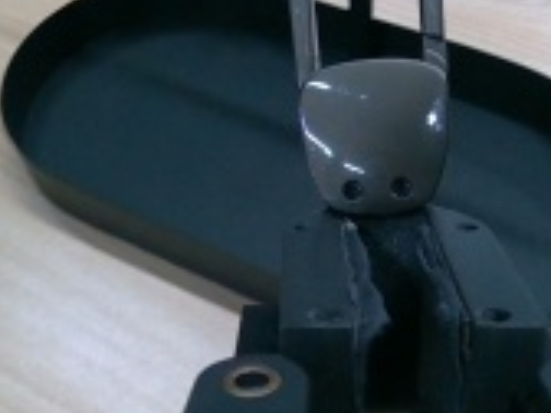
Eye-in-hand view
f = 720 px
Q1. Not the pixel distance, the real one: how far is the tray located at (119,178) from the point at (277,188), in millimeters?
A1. 75 millimeters

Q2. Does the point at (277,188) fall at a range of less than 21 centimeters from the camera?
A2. no

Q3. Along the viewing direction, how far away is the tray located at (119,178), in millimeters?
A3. 341 millimeters

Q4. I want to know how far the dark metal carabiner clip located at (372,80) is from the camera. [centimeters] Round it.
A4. 11 centimeters

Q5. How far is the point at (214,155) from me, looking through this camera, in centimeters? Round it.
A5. 35 centimeters

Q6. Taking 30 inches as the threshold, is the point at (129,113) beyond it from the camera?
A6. no

